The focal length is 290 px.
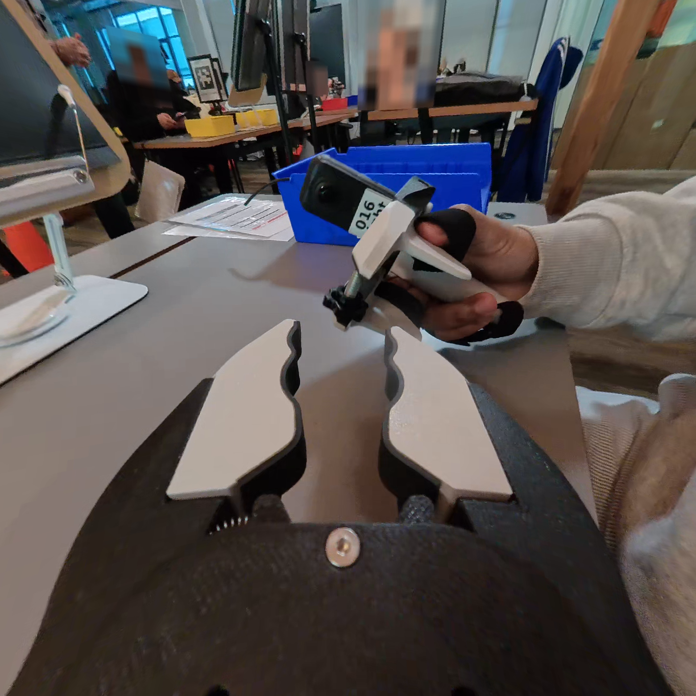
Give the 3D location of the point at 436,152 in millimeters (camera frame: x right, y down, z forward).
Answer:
(149, -330, 492)

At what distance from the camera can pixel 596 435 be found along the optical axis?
0.259 m

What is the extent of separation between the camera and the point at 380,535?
0.051 meters

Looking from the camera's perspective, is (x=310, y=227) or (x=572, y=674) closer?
(x=572, y=674)

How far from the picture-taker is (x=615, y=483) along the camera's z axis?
221mm

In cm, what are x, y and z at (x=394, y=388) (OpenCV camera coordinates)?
(1.6, 1.4, 10.1)

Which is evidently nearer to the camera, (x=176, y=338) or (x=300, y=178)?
(x=176, y=338)

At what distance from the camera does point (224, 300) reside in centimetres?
36.4

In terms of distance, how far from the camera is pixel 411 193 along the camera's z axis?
16.5 centimetres

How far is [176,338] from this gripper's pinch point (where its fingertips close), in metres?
0.248

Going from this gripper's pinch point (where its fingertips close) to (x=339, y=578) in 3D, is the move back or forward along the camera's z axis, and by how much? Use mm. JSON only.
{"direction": "back", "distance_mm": 98}

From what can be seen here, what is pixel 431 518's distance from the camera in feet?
0.192

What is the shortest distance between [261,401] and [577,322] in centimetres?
28.9

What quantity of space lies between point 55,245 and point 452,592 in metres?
0.494

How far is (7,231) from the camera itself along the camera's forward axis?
2.121m

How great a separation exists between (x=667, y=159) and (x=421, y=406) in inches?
187.58

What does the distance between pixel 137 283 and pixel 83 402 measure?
21.9cm

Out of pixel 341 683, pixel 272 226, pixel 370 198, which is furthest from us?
pixel 272 226

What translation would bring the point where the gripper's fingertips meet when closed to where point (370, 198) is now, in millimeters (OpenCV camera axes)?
(20, -114, 96)

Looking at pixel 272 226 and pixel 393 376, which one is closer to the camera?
pixel 393 376

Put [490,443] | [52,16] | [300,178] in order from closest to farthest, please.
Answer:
1. [490,443]
2. [300,178]
3. [52,16]

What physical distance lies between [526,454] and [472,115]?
177.2 cm

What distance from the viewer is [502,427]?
0.077m

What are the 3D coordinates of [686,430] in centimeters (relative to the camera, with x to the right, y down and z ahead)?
(23.2, 5.7, 20.0)

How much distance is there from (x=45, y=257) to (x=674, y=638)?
3299 millimetres

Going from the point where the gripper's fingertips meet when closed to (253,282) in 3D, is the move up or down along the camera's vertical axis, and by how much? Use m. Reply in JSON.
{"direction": "up", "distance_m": 0.078}

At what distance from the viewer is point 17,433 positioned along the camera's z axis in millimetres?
233
